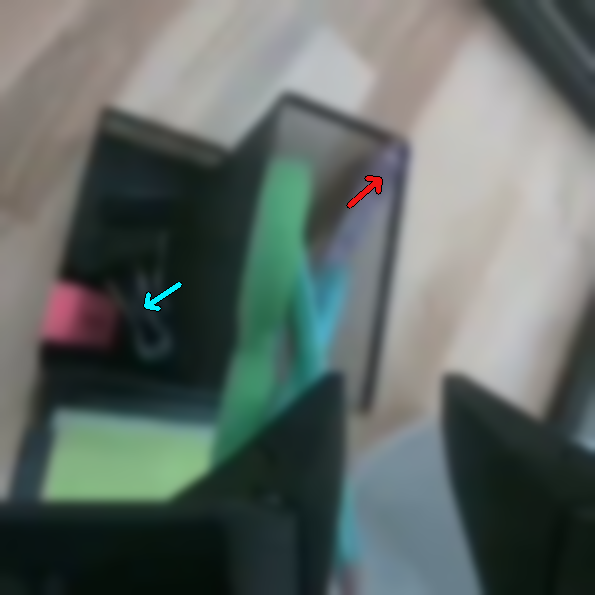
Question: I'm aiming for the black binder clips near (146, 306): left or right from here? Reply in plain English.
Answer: Left, no doubt.

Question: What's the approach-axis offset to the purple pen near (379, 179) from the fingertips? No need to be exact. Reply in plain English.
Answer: 102 millimeters in the pointing direction.

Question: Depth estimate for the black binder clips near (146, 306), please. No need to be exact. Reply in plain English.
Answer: Roughly 241 millimeters from the viewpoint.

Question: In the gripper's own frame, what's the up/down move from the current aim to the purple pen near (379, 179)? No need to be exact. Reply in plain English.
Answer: It's 29 millimeters up.

